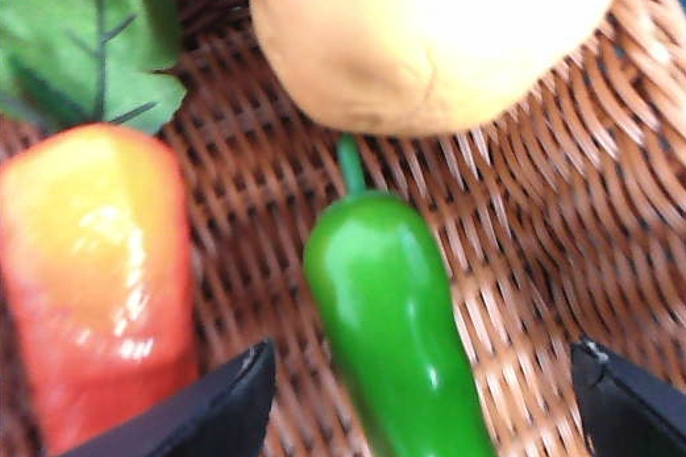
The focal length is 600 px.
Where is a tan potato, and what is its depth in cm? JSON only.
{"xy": [429, 13], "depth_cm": 10.7}
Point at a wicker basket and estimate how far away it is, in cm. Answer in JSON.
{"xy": [614, 252], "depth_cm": 14.8}
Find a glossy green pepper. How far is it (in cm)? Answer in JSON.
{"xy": [396, 362], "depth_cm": 13.2}
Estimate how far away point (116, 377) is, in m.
0.13
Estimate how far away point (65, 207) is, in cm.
12.6
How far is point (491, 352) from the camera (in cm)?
17.1
